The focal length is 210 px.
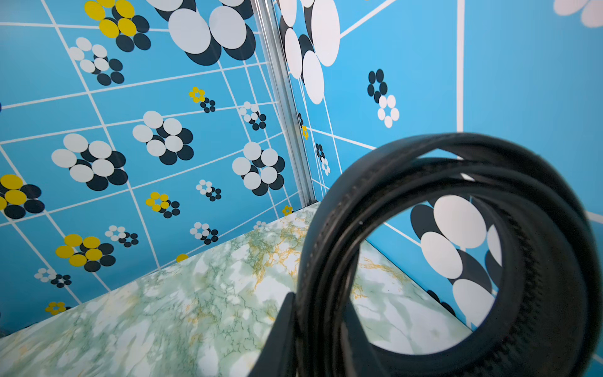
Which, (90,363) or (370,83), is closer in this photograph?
(370,83)

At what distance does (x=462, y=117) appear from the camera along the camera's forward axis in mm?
194

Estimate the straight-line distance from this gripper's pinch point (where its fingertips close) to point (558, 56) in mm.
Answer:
202

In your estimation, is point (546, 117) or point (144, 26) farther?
point (144, 26)

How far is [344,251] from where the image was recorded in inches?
2.72

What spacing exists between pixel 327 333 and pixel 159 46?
1.885 feet

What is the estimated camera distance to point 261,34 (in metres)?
0.498

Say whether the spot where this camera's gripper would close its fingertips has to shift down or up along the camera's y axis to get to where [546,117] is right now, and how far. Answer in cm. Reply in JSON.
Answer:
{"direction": "up", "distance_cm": 9.4}

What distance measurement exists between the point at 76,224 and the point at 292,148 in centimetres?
50.2

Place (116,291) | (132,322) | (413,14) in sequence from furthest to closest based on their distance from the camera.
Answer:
1. (116,291)
2. (132,322)
3. (413,14)

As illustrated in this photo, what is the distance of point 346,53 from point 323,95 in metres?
0.102

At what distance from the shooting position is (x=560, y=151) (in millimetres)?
143

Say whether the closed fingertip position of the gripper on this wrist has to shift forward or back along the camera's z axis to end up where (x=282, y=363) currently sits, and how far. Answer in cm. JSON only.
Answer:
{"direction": "back", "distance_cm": 4.2}

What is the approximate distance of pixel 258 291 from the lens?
0.364 metres

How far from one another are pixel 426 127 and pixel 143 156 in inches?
21.82

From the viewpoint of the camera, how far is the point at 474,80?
17.7cm

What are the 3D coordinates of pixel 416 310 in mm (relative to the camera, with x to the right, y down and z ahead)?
(139, 155, 279)

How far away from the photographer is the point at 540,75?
141 mm

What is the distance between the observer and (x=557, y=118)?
140mm

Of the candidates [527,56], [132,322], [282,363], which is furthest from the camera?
[132,322]

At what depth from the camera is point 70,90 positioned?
0.397m

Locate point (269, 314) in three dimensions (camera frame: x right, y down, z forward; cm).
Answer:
(-6.3, 18.2, 31.9)

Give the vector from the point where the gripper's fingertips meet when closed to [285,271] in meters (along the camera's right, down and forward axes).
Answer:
(-0.049, 0.100, 0.299)

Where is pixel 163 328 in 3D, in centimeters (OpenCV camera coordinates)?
(-23.7, 21.4, 33.7)

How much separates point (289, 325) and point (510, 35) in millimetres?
219

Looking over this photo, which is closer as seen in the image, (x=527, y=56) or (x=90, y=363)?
(x=527, y=56)

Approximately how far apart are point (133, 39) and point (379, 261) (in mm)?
613
